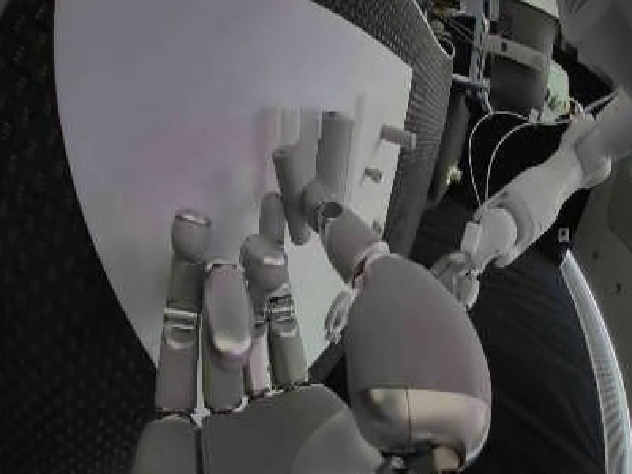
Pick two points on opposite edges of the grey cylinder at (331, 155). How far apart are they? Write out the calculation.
Real span ≈ 2.5 cm
Edges: (318, 154), (350, 158)
Apparent span = √((350 − 318)² + (158 − 154)²) = 32 px
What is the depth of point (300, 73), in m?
0.130
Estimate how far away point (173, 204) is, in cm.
10.2
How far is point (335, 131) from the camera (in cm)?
14.2
